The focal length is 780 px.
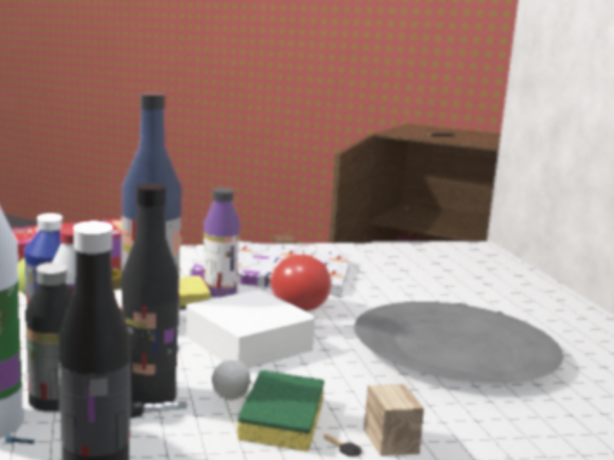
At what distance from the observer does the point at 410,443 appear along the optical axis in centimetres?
76.3

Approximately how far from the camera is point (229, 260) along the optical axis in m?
1.115

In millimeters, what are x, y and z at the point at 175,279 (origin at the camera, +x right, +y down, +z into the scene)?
(-134, 50, 784)

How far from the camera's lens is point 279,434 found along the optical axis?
75.0 centimetres

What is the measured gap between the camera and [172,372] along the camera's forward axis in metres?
0.808

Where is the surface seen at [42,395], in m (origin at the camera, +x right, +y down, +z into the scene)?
(-0.269, 0.169, 0.771)

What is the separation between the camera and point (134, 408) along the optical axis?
2.543 feet

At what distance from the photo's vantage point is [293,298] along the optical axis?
106.2 cm

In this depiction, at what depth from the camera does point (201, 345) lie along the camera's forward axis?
956 millimetres

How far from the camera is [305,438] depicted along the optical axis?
0.747m

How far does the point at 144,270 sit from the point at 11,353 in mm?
150

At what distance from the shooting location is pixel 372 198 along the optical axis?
2.533 m

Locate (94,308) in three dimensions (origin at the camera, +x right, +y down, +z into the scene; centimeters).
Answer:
(-17.1, 6.4, 61.6)
